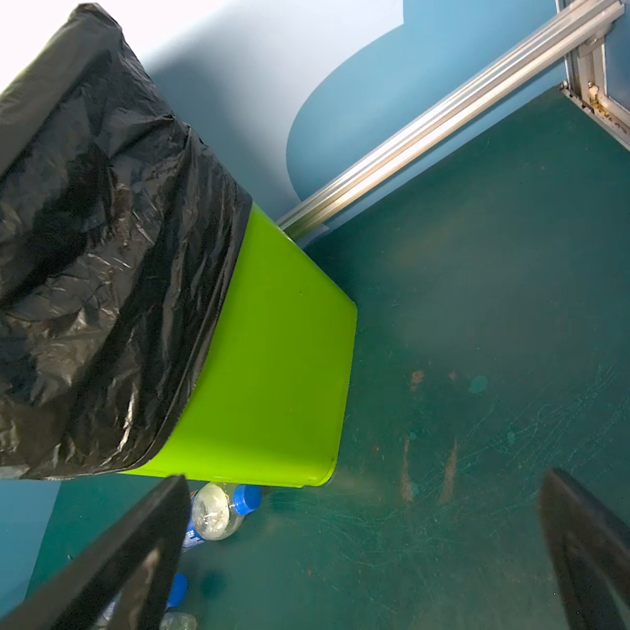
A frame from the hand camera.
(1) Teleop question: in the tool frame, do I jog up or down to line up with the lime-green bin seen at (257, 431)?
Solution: down
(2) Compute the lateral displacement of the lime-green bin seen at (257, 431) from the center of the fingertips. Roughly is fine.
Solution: left by 0.08 m
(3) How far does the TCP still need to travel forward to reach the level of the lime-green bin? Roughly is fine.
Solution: 0.17 m
